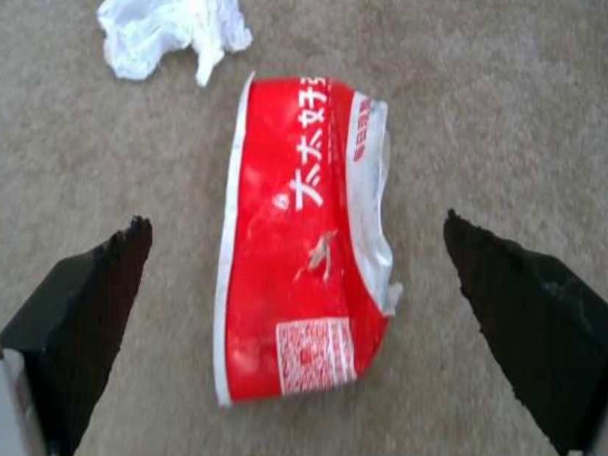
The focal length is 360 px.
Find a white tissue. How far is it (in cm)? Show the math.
Pixel: (169, 19)
Edges: (99, 25), (247, 25)
Apparent size = 247 - 99 = 148 px
Physical size ≈ 10.8 cm
Depth = focal length * physical size / apparent size = 360 * 10.8 / 148 = 26.3 cm
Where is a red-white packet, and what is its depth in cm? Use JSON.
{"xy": [304, 239], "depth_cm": 20.4}
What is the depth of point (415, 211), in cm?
24.5
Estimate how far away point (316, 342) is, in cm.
17.6
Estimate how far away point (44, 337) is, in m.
0.070
